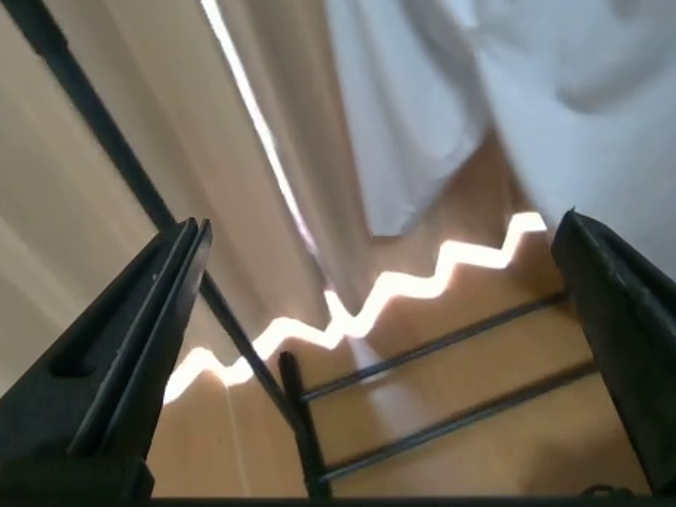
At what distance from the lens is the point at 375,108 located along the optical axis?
22.22 inches

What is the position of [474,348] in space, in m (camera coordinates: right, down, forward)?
(0.256, 0.179, 0.896)

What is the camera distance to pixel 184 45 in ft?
1.838

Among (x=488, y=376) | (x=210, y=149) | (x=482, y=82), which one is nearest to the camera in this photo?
(x=482, y=82)

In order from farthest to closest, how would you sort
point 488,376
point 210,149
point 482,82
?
point 488,376 → point 210,149 → point 482,82

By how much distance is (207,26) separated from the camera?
55.0cm

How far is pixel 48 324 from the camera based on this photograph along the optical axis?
0.782m

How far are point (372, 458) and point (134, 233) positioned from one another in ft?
1.725

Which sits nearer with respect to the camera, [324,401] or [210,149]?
[210,149]

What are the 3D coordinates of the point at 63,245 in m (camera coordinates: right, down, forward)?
(-0.400, -0.012, 0.698)

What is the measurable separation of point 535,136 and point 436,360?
0.539 meters

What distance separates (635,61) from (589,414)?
60.6 centimetres

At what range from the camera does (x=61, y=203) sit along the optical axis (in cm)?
65.4

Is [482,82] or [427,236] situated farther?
[427,236]

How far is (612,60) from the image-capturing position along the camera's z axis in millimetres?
394

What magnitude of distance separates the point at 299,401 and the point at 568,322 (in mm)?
527

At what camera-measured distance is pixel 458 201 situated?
865 millimetres

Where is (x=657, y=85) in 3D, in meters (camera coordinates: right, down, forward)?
(0.264, -0.139, 0.388)

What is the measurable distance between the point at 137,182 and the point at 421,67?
0.322m

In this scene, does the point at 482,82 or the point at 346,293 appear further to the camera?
the point at 346,293

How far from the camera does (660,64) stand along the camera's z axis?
37.6cm

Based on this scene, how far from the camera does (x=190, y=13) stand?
538 millimetres

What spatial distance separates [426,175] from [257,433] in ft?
1.892
